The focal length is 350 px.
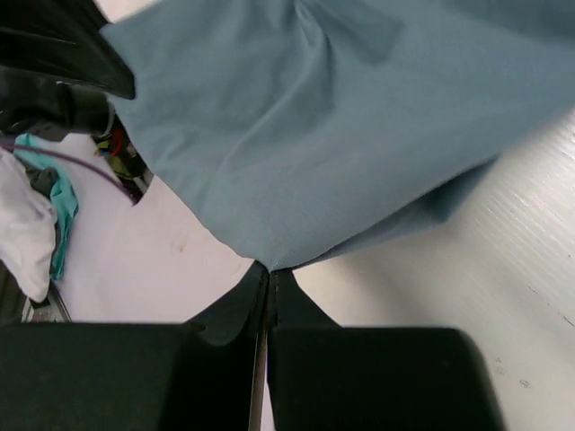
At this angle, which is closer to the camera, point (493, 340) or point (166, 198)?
point (493, 340)

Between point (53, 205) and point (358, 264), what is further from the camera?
point (53, 205)

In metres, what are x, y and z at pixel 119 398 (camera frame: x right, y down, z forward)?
(-0.014, 0.015, 0.029)

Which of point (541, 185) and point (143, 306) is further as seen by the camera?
point (143, 306)

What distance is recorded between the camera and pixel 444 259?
0.840ft

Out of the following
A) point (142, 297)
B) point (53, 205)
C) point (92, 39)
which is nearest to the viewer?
point (92, 39)

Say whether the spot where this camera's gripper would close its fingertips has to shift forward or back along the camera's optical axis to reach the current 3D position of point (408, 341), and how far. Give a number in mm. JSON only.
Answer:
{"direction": "back", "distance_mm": 117}

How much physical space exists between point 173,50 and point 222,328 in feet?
0.638

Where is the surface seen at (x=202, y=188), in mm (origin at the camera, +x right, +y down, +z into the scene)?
(-50, -19, 208)

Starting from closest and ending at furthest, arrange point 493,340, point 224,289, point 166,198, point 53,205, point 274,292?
point 274,292 → point 493,340 → point 224,289 → point 166,198 → point 53,205

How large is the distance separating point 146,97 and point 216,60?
0.048 m

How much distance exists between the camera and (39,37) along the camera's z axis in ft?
0.640

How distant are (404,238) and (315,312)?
204 millimetres

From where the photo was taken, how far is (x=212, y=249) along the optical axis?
40.1cm

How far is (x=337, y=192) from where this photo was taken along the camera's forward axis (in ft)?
0.662

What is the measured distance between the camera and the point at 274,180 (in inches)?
8.07

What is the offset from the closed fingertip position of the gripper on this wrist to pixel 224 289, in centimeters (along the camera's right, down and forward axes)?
(-6.6, 6.1, 24.8)

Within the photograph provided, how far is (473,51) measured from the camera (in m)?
0.209

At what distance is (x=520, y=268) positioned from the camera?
0.229 metres

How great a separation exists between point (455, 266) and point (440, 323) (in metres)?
0.046

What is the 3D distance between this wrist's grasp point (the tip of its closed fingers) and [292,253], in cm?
2.6

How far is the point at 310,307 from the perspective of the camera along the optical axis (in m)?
0.087

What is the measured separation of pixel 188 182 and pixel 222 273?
202mm

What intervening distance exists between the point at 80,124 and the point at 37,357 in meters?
0.485

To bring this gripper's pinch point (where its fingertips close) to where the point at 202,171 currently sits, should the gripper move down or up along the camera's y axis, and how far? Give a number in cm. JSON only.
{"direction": "up", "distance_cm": 4.6}

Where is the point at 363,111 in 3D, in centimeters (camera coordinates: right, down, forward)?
(4.8, -6.9, 22.1)

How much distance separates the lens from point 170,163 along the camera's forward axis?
8.41 inches
